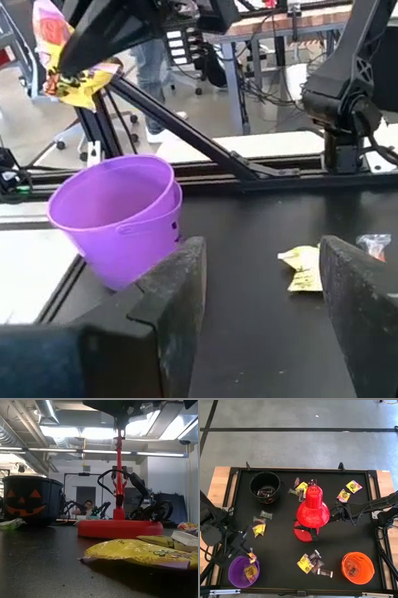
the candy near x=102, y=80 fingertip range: 211 millimeters
